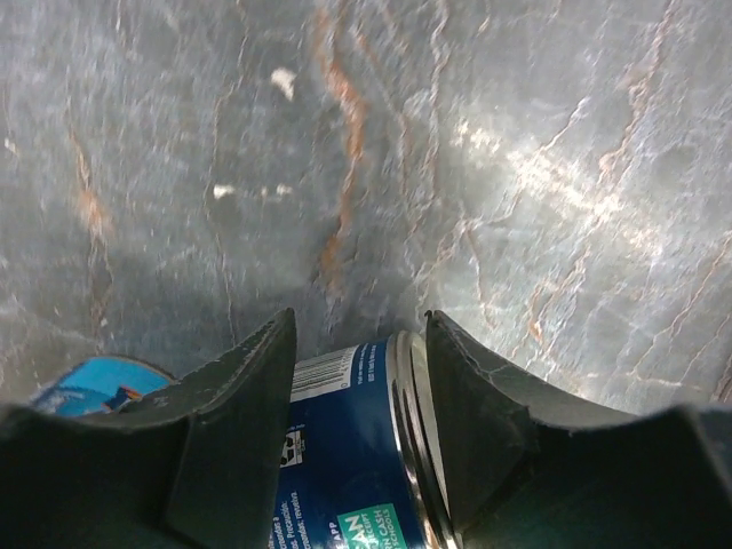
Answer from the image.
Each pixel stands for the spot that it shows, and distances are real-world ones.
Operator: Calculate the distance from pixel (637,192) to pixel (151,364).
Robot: about 8.4 in
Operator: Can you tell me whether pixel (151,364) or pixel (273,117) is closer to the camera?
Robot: pixel (273,117)
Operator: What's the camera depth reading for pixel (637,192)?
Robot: about 6.2 in
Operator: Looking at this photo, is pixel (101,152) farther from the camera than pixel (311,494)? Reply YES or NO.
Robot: YES
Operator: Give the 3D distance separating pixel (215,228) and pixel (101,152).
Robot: about 2.0 in
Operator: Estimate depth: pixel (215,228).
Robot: about 7.0 in
